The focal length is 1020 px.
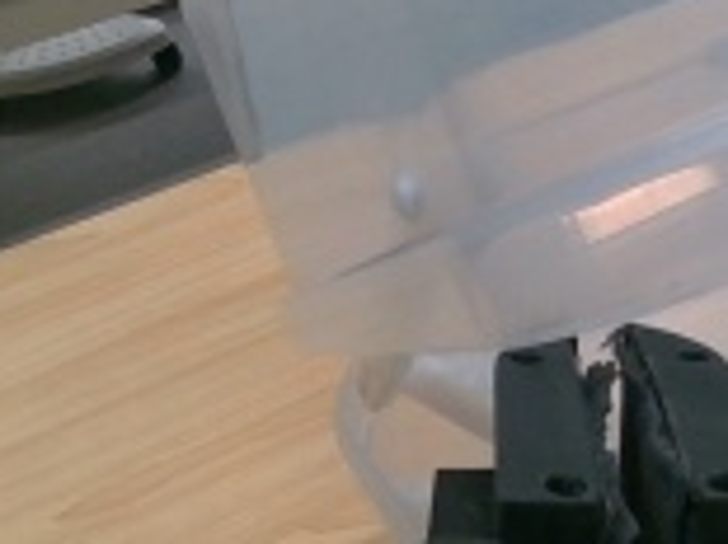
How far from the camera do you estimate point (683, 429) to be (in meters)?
0.086

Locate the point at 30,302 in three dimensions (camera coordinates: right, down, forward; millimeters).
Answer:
(-143, 14, 467)

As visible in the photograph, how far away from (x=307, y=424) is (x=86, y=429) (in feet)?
0.281

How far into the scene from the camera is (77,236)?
503 millimetres

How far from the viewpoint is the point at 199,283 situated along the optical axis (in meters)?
0.458

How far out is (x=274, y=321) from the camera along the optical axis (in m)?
0.427

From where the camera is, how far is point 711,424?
0.087 meters

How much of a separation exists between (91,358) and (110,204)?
4.334ft

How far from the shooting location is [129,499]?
364 mm

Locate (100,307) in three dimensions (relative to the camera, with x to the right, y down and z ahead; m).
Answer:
(-0.111, 0.016, 0.456)

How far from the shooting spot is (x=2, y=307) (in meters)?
0.468

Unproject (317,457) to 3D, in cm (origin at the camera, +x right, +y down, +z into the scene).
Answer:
(-1.6, 6.6, 36.3)

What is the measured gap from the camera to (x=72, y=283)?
474 mm

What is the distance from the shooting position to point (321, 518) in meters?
0.341
